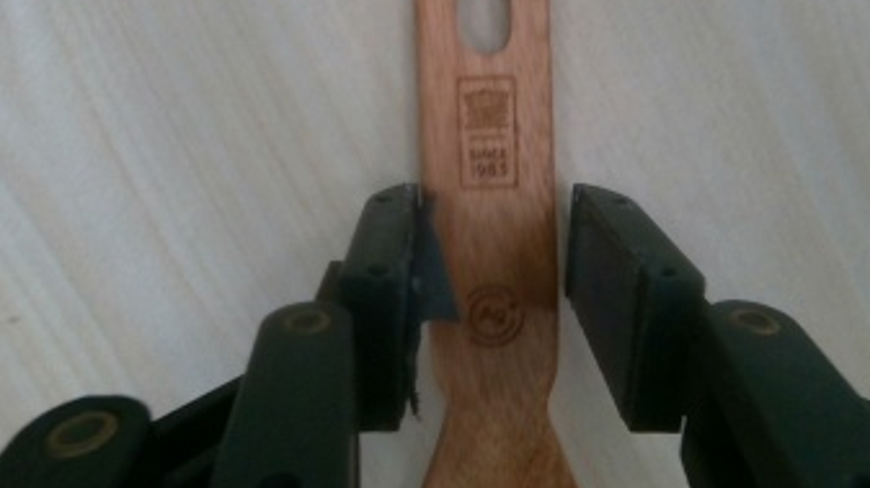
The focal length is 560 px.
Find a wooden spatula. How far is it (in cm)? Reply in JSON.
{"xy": [486, 132], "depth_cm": 8.9}
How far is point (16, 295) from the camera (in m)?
0.114
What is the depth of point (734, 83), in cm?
11.6
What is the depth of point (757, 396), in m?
0.055
